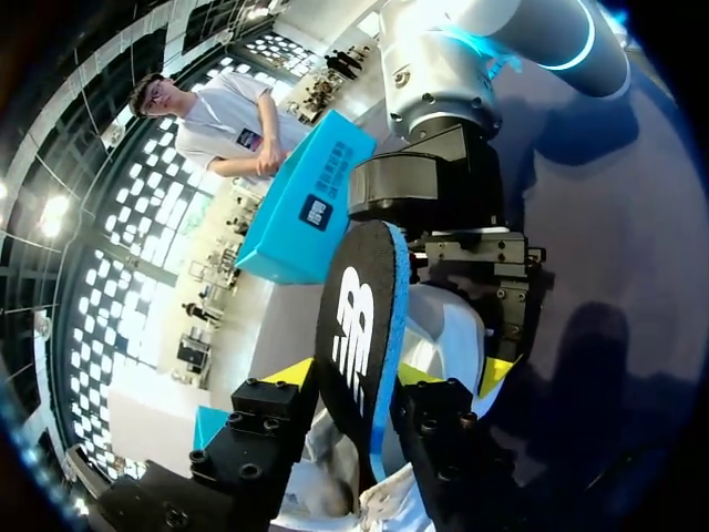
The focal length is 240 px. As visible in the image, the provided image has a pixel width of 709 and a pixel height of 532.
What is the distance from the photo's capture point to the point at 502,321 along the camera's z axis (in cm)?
12.0

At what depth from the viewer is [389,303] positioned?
2.82 inches

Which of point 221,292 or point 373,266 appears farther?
point 221,292

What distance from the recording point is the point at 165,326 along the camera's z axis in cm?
563.7

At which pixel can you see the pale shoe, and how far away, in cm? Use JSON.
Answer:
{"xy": [449, 334], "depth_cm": 11.3}

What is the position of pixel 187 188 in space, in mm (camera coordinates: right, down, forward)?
(-5556, -2782, 6104)

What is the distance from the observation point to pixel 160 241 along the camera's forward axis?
5.643 meters

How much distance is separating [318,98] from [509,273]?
9324 millimetres

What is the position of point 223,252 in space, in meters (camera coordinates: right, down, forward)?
(-4.358, -0.654, 7.024)

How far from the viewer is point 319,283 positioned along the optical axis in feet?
1.429

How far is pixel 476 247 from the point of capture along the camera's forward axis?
128 mm

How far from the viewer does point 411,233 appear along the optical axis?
134mm

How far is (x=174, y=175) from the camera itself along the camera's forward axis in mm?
5713

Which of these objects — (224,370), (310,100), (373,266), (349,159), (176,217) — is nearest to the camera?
(373,266)

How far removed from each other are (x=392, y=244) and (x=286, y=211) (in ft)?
1.102

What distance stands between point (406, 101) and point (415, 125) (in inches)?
0.81

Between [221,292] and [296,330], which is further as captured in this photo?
[221,292]

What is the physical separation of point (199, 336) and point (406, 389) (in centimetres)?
832.6

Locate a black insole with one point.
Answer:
(355, 321)
